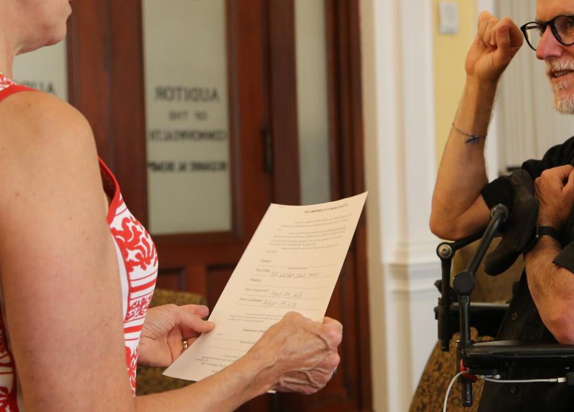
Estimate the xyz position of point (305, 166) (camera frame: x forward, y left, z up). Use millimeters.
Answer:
(4377, -86, 180)

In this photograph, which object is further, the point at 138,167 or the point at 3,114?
the point at 138,167

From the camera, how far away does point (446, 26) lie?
446 cm

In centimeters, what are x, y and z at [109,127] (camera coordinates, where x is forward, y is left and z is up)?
(388, 70, 31)

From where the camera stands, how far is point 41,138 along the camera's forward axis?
93 centimetres

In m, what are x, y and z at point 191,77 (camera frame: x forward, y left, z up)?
(4.10, 0.40, 0.54)

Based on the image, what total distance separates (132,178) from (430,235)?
54.1 inches

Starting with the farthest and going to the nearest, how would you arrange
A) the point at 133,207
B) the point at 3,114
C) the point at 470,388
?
1. the point at 133,207
2. the point at 470,388
3. the point at 3,114

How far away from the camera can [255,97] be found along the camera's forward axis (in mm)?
4241

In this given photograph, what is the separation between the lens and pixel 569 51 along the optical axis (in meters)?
1.84

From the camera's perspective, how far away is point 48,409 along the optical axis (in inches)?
37.5

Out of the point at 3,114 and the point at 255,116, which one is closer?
the point at 3,114

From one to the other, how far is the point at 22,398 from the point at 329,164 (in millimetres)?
3496

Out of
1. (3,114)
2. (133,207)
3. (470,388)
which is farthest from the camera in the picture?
(133,207)

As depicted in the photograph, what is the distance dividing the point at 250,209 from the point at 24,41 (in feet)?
10.3

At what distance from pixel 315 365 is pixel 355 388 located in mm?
3386

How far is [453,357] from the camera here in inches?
97.3

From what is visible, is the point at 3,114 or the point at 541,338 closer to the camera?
the point at 3,114

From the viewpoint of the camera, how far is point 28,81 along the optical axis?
3.72m

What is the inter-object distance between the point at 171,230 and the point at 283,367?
297cm

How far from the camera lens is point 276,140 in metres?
4.27

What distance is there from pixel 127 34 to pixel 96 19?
14 centimetres

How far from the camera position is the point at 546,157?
6.77 ft
